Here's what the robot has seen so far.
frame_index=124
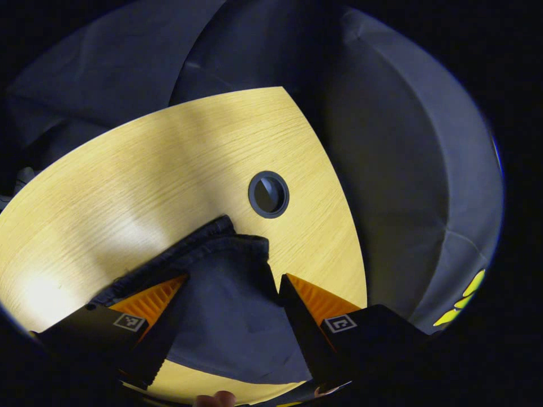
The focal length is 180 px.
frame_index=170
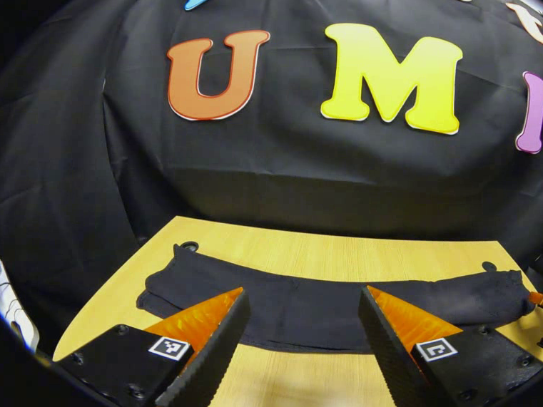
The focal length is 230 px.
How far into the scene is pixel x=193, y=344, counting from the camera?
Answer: Seen from the camera, pixel x=193, y=344 lies at a depth of 8.2 centimeters.
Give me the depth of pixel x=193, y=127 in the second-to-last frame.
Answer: From where the picture was taken, pixel x=193, y=127 in the second-to-last frame is about 15.8 centimeters away.
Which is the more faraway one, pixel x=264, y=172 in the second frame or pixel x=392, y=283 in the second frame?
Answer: Of pixel x=264, y=172 in the second frame and pixel x=392, y=283 in the second frame, the one farther from the camera is pixel x=264, y=172 in the second frame.
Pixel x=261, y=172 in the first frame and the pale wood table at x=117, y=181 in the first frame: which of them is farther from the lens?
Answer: Looking at pixel x=261, y=172 in the first frame and the pale wood table at x=117, y=181 in the first frame, the one further back is pixel x=261, y=172 in the first frame.
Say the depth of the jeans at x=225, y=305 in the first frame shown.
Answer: The depth of the jeans at x=225, y=305 in the first frame shown is 14.5 centimeters.
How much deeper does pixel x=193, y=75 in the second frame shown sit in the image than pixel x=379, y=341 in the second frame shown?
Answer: Seen from the camera, pixel x=193, y=75 in the second frame shown lies further off than pixel x=379, y=341 in the second frame shown by about 42.9 centimeters.
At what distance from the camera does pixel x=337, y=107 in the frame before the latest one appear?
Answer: Pixel x=337, y=107 in the frame before the latest one appears at a camera distance of 22.0 centimeters.
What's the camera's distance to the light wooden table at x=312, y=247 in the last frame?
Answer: The light wooden table at x=312, y=247 in the last frame has a depth from the camera of 56.4 centimeters.
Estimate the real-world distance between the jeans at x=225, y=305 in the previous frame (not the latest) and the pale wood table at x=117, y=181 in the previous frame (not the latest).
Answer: Measured point to point, the jeans at x=225, y=305 in the previous frame (not the latest) and the pale wood table at x=117, y=181 in the previous frame (not the latest) are 16.5 centimeters apart.
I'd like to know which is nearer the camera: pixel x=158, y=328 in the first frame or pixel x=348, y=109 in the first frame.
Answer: Between pixel x=158, y=328 in the first frame and pixel x=348, y=109 in the first frame, the one closer to the camera is pixel x=158, y=328 in the first frame.
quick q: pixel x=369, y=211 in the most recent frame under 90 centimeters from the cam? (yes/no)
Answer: yes
